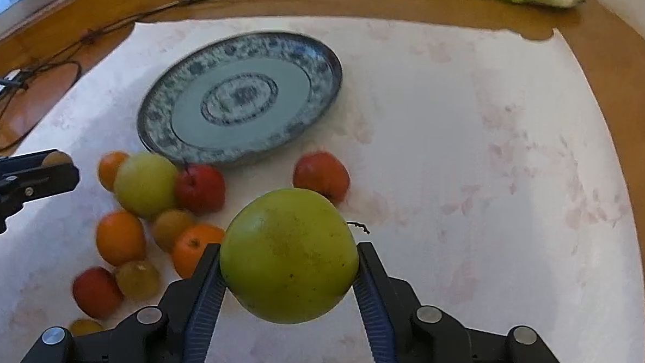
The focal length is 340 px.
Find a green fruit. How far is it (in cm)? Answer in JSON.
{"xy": [288, 254], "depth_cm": 9.4}
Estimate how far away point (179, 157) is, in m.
0.230
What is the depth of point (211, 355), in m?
0.152
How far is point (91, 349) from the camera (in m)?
0.061
